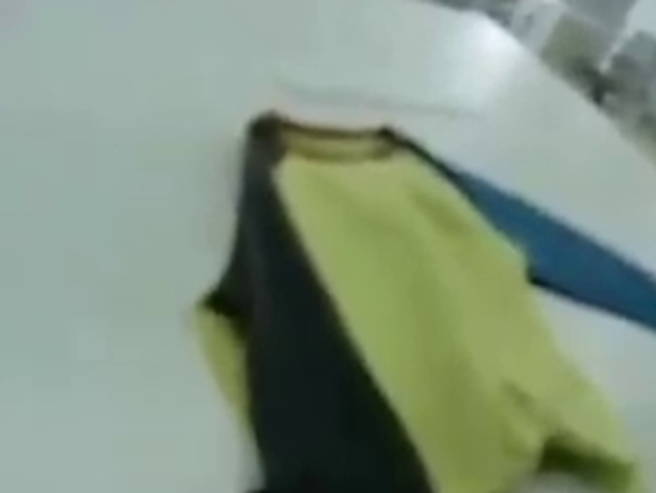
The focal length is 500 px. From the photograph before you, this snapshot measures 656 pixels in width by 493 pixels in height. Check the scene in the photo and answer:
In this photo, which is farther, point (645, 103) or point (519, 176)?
point (645, 103)

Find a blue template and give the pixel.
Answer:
[589,265]

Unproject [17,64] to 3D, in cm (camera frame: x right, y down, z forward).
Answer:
(-36.7, -23.8, 48.5)

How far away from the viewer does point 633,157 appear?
81.8cm

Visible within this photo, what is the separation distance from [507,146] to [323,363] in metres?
0.47

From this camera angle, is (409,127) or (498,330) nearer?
(498,330)

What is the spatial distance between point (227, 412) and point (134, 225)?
0.16 meters

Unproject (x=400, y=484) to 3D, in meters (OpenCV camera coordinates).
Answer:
(0.037, 0.121, 0.232)

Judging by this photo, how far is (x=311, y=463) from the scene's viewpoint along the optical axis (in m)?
0.23

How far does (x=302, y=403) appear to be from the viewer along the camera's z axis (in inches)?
10.09

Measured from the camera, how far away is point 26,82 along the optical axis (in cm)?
45.8

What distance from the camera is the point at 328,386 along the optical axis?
27.0 cm

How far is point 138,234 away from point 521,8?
2885 millimetres

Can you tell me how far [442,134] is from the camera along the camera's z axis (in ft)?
1.92

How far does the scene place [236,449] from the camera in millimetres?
246

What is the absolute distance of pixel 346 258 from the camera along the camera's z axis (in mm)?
369

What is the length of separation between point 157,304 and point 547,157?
564 millimetres

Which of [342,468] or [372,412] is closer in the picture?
[342,468]
